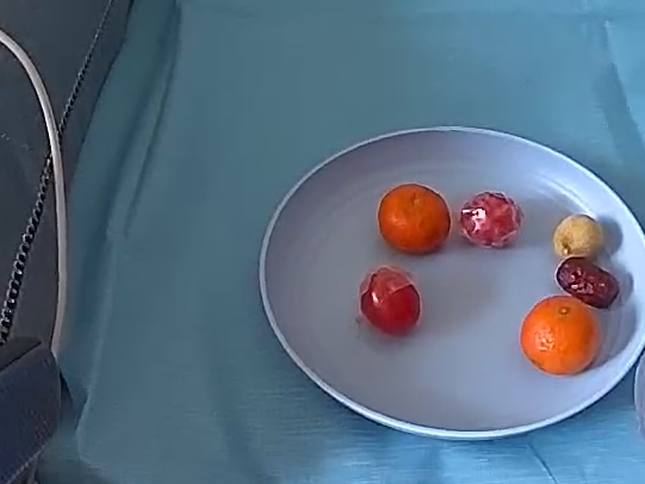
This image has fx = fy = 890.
Input: I'm wondering whether the orange fruit at (560, 329) is less wide than 80 millimetres.
(A) Yes
(B) No
Output: A
Input: Distance, the orange fruit at (560, 329) to the small pale round fruit at (581, 239)?
(A) 30 millimetres
(B) 66 millimetres
Output: B
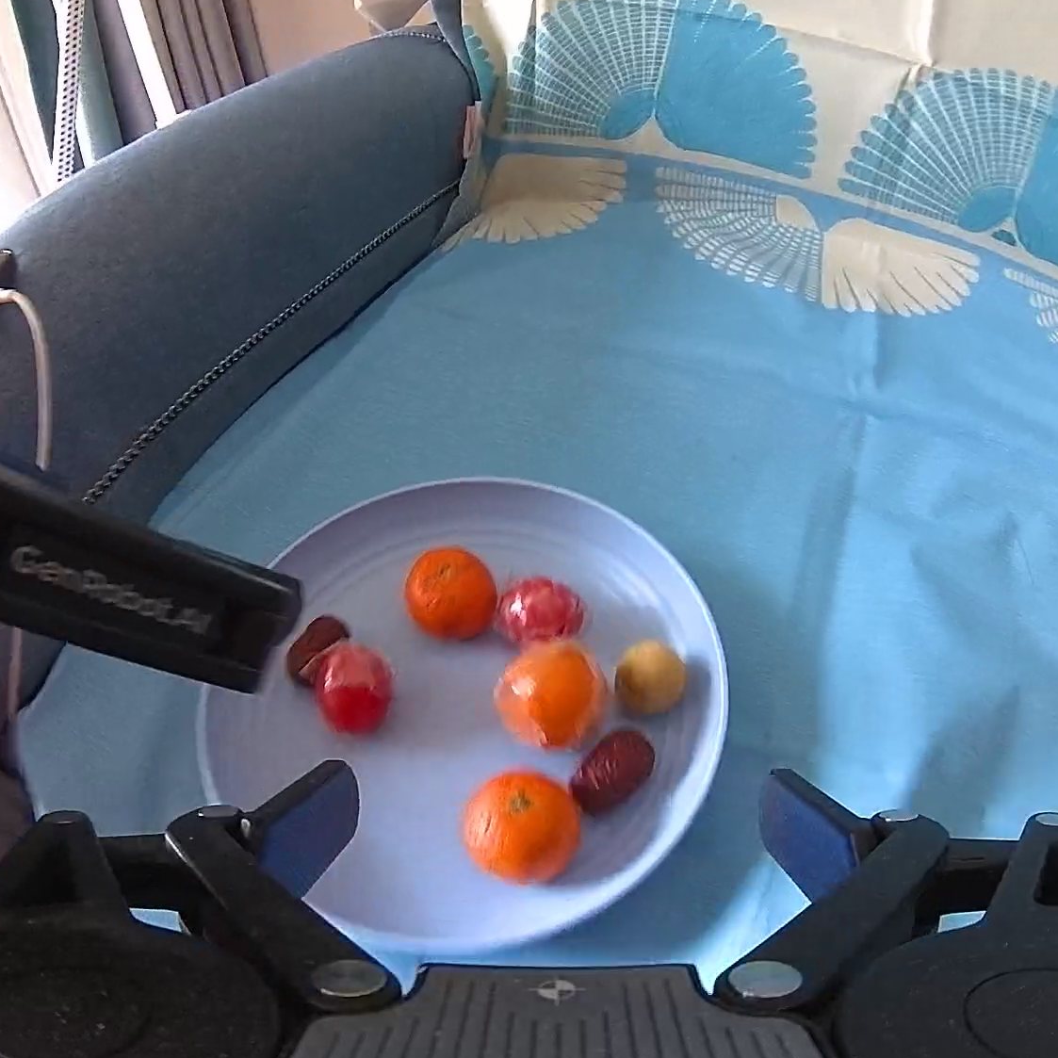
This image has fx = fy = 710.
Input: I'm wondering whether the small yellow fruit at (651, 673) is less wide than 50 millimetres.
(A) No
(B) Yes
Output: B
Input: Distance, the plate at (405, 885) to the small yellow fruit at (651, 673)?
(A) 366 millimetres
(B) 114 millimetres
(C) 205 millimetres
(D) 64 millimetres
Output: B
